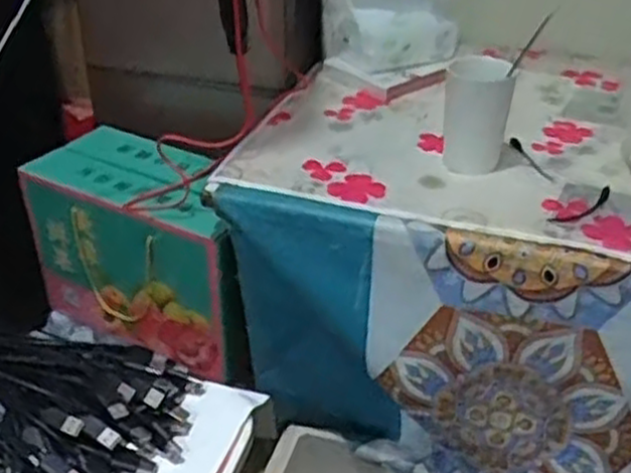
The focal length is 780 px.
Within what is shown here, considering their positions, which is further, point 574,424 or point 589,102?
point 589,102

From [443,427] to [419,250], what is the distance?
0.23 metres

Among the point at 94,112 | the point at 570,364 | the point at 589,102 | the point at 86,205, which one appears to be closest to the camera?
the point at 570,364

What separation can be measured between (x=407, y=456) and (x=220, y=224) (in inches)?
15.02

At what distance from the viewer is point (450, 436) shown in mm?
914

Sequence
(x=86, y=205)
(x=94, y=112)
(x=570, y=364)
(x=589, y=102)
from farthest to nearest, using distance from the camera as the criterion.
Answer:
(x=94, y=112)
(x=589, y=102)
(x=86, y=205)
(x=570, y=364)

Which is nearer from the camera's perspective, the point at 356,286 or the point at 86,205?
the point at 356,286

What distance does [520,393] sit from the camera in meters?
0.87

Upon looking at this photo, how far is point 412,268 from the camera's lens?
0.83 meters

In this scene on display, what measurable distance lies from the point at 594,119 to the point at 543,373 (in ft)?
1.26

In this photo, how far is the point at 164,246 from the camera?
0.97 metres

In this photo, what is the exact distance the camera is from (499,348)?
0.85 metres

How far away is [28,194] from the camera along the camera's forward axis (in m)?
1.07

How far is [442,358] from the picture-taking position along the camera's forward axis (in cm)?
87.2

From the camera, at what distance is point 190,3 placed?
3.361 feet

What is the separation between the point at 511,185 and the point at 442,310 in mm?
171

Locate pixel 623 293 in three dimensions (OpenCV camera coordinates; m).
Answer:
(0.310, 0.057, 0.779)

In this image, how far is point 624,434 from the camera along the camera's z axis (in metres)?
0.85

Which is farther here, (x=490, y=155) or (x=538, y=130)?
(x=538, y=130)

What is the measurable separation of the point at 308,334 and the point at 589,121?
0.47 meters

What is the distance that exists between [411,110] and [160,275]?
0.40 meters

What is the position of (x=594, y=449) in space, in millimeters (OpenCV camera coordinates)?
(314, 240, 872)

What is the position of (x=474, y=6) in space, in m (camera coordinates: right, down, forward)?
(0.256, -0.370, 1.252)
